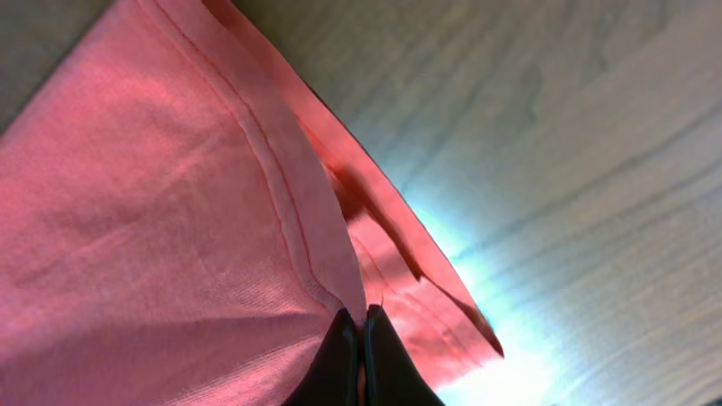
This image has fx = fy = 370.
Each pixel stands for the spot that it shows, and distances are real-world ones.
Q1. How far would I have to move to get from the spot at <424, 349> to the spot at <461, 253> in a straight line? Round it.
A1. around 6 centimeters

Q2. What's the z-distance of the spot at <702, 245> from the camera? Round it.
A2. around 20 centimeters

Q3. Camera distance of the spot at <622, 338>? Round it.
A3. around 22 centimeters

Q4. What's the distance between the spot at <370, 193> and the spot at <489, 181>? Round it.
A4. around 6 centimeters

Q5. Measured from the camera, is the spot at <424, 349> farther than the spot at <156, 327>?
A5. yes

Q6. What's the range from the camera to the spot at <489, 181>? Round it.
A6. around 17 centimeters

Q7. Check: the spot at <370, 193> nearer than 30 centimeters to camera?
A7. yes

